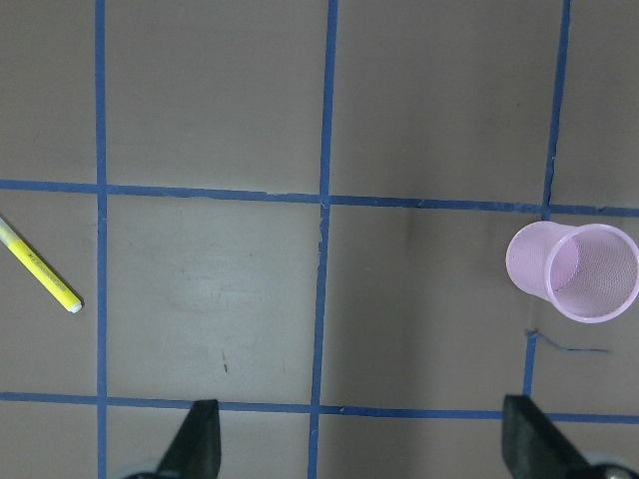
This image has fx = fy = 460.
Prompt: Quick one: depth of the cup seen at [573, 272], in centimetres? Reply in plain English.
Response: The distance between the lens and the cup seen at [573, 272] is 51.2 centimetres.

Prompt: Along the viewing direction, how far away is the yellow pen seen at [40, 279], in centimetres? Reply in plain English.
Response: The distance between the lens and the yellow pen seen at [40, 279] is 50.0 centimetres.

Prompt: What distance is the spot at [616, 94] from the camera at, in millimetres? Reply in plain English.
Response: The spot at [616, 94] lies at roughly 492 millimetres from the camera.

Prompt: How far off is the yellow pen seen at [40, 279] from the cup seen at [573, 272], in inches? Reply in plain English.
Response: The Euclidean distance from the cup seen at [573, 272] to the yellow pen seen at [40, 279] measures 22.9 inches.

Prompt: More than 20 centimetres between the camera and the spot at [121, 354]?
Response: Yes.

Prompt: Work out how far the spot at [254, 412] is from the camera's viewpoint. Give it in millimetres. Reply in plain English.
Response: In this image, the depth of the spot at [254, 412] is roughly 528 millimetres.

